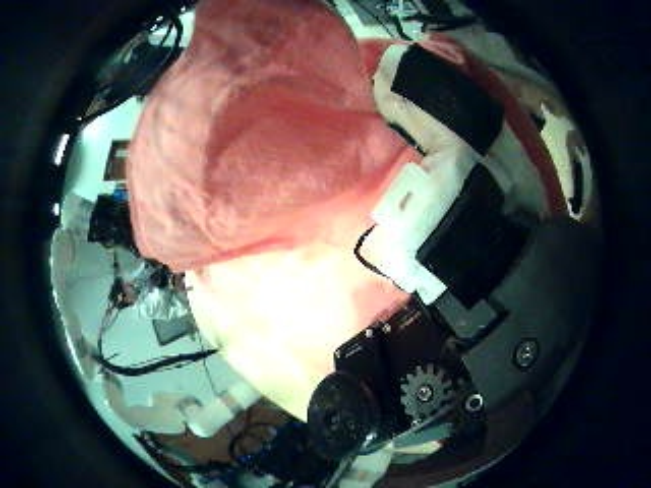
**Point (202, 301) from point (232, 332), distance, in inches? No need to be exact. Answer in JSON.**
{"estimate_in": 8}

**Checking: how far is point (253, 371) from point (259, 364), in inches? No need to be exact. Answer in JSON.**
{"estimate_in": 3}

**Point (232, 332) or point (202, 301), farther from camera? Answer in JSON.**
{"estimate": "point (202, 301)"}

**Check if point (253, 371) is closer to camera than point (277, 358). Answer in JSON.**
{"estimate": false}

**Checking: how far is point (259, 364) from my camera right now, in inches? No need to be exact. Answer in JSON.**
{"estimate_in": 11}

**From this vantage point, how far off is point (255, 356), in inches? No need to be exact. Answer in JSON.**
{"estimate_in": 11}

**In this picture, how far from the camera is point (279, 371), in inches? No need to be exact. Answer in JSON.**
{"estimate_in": 9}

